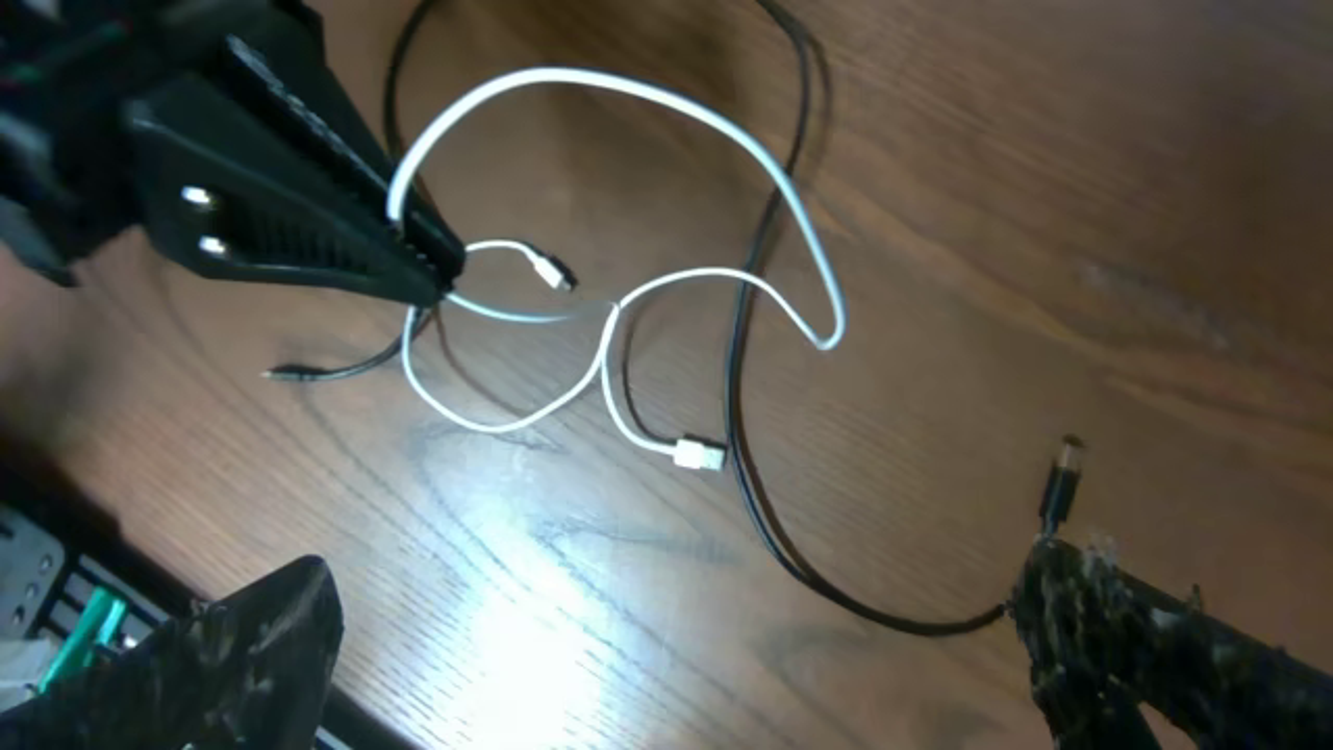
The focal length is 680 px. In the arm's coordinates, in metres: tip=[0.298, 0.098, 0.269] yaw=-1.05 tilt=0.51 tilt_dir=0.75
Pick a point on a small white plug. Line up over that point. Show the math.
Small white plug: at (696, 457)
Spot straight below the gripper: (725, 468)
Gap right in the image: about -0.016 m
Gap up in the image: about 0.006 m
Image right, in the arm's axes = (cos(yaw), sin(yaw)) = (cos(-1.05), sin(-1.05)) = (0.498, -0.867)
Image up, in the arm's axes = (-sin(yaw), cos(yaw)) = (0.867, 0.498)
Move = gap right * image right + gap up * image up = -0.016 * (0.498, -0.867) + 0.006 * (0.867, 0.498) = (-0.003, 0.017) m
Target = tip + move = (0.298, 0.098) + (-0.003, 0.017) = (0.295, 0.115) m
Length of the move = sqrt((-0.003)^2 + 0.017^2) = 0.017 m
Lined up already (within 0.02 m)? 0.017 < 0.02, so yes
